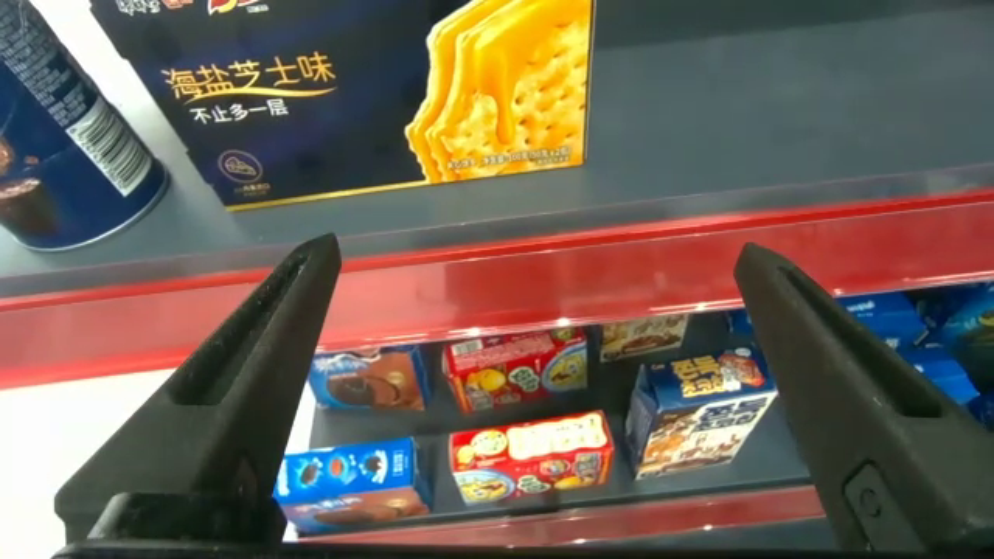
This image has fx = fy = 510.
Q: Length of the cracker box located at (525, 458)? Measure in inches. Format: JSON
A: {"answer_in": 5.7}
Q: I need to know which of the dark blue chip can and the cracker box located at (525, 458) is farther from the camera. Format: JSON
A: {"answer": "cracker box"}
